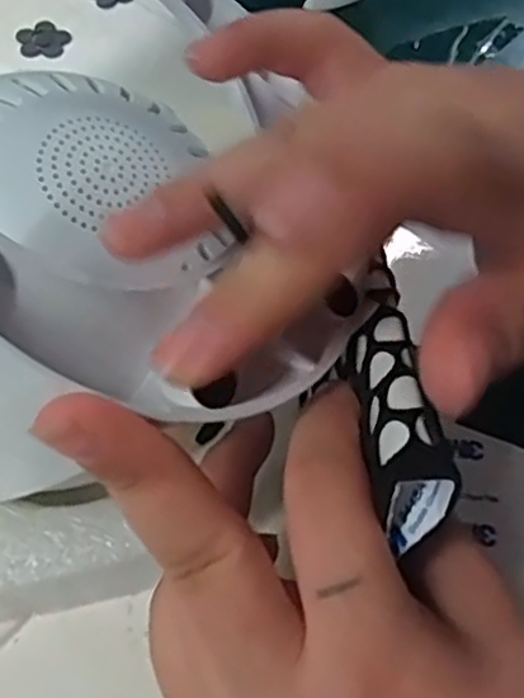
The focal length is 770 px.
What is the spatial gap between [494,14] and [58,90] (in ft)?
1.000

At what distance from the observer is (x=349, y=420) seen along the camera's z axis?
178 millimetres

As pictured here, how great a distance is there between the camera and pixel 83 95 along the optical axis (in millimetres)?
191

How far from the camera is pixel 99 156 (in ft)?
0.591

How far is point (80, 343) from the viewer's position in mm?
149

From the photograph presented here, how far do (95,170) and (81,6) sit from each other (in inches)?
10.31

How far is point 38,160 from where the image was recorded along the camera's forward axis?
0.175 m

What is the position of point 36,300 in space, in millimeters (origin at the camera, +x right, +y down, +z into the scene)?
(-42, -10, 145)

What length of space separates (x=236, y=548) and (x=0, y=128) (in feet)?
0.357

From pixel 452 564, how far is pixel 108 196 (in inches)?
4.57

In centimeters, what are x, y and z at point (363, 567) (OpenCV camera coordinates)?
(2.0, 4.1, 16.0)

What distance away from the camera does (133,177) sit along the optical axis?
0.182 metres

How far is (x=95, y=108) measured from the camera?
0.616 ft

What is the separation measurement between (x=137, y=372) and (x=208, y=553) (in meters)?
0.036

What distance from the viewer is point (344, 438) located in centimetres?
17.3

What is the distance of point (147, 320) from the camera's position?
0.510ft

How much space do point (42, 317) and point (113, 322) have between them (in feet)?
0.045

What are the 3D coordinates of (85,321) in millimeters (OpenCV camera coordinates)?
(-34, -6, 150)
